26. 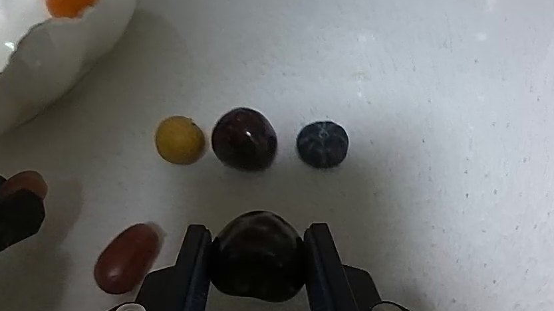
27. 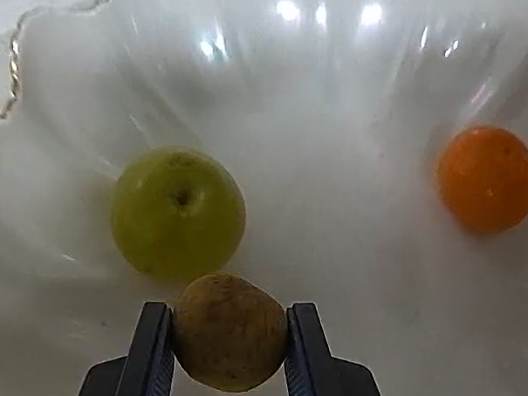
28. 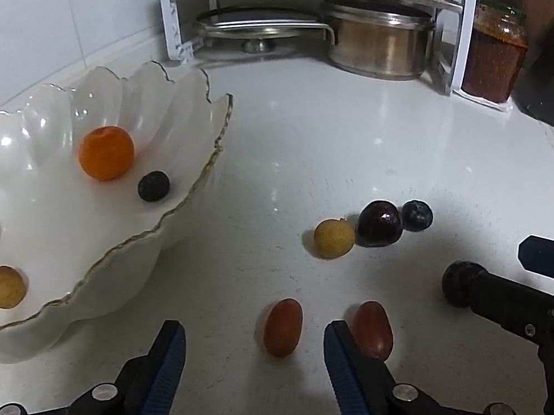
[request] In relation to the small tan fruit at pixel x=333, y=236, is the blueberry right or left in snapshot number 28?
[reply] left
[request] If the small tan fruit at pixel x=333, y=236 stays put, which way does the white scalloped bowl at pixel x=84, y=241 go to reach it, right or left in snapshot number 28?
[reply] right
